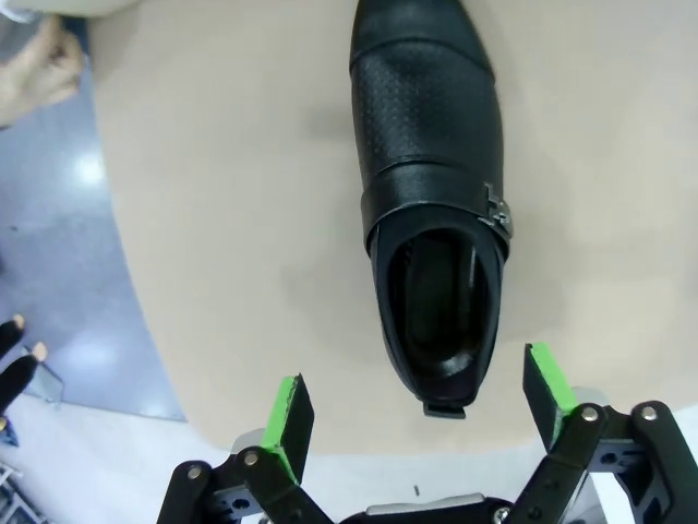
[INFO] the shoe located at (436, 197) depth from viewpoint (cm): 17.4
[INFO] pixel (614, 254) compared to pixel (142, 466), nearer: pixel (614, 254)
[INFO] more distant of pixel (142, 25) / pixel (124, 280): pixel (124, 280)
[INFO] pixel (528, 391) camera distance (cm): 12.7
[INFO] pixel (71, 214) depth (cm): 131.3
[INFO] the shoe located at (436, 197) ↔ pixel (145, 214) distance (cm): 23.7
